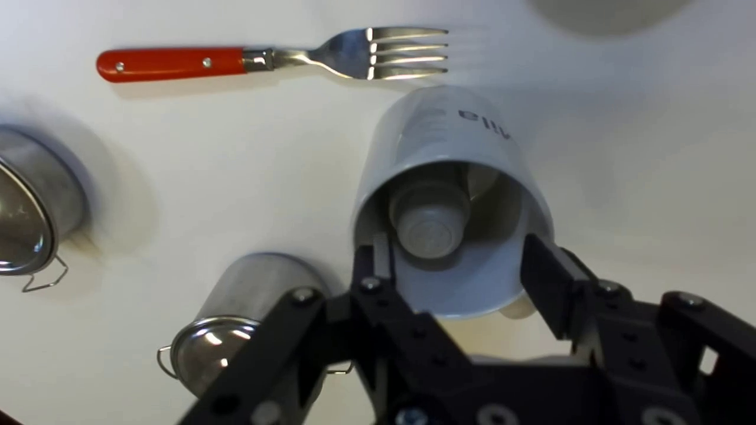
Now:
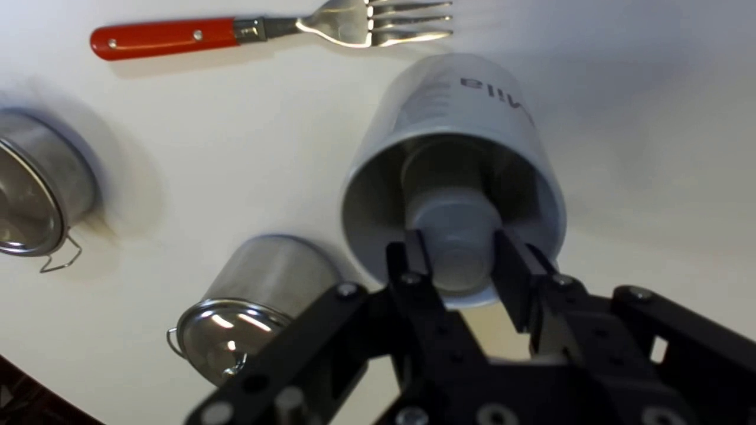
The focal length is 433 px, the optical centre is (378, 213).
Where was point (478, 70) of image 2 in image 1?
[471, 103]
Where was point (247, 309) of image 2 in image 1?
[243, 326]
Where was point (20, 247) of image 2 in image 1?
[7, 265]
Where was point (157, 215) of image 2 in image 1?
[147, 233]
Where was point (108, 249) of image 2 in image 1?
[92, 267]
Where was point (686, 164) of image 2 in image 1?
[647, 192]
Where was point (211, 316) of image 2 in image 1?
[206, 334]
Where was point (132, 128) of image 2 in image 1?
[129, 147]
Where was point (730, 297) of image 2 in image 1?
hidden
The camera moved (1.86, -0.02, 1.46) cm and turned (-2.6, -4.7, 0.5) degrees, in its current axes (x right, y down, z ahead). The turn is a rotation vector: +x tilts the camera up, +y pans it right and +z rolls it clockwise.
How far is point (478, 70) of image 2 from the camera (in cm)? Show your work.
Match in image 1: (471, 103)
Lens distortion: small
With the camera's turn undone = (471, 103) rotated by (2.6, 4.7, -0.5) degrees = (509, 78)
Parallax in x = 509 - 478 = 31 px
Pixels from centre = 509 - 378 = 131 px
Depth = (focal length × move right - pixels from centre × move ahead) / parallax = (433 × 1.86 - 131 × 1.46) / 31 = (805.38 - 191.26) / 31 = 614.12 / 31 = 19.8 cm
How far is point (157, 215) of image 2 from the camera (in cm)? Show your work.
Match in image 1: (147, 233)
Lens distortion: small
With the camera's turn undone = (147, 233) rotated by (2.6, 4.7, -0.5) degrees = (191, 215)
Parallax in x = 191 - 157 = 34 px
Pixels from centre = 191 - 378 = -187 px
Depth = (focal length × move right - pixels from centre × move ahead) / parallax = (433 × 1.86 - (-187) × 1.46) / 34 = (805.38 - (-273.02)) / 34 = 1078.4 / 34 = 31.7 cm
